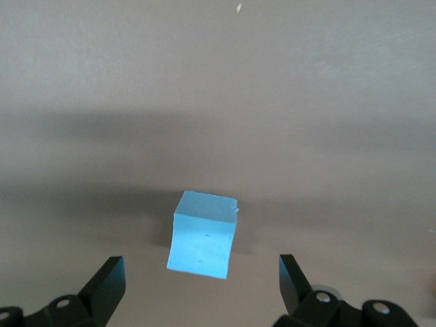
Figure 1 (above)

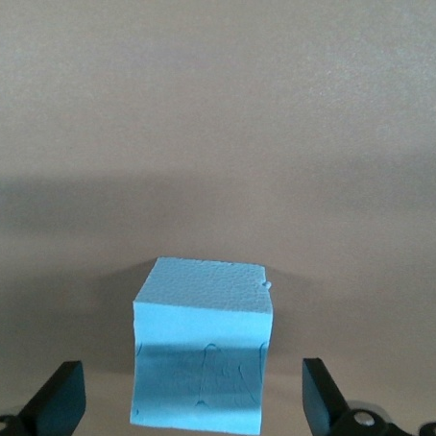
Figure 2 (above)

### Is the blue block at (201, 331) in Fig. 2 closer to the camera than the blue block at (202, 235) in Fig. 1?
yes

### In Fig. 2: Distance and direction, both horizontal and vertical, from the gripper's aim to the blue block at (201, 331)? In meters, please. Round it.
right: 0.00 m, up: 0.02 m

